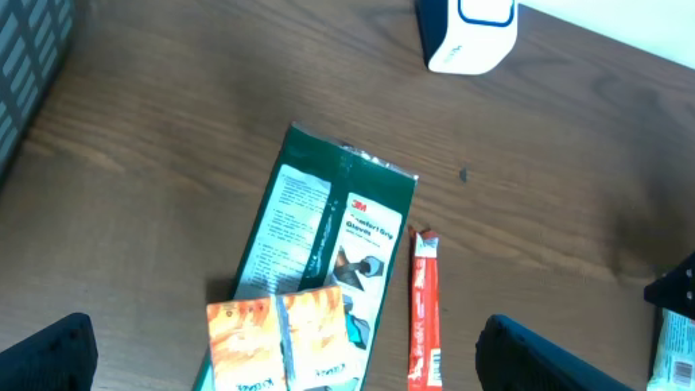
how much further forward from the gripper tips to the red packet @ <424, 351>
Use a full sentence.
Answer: The forward offset of the red packet @ <424, 351> from the gripper's fingertips along the approach axis is 8.7 in.
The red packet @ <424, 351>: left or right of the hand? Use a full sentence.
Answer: In the photo, the red packet @ <424, 351> is found to the right of the gripper.
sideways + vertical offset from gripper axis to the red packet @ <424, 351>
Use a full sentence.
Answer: It's 5.1 in to the right and 9.4 in down in the gripper's frame.
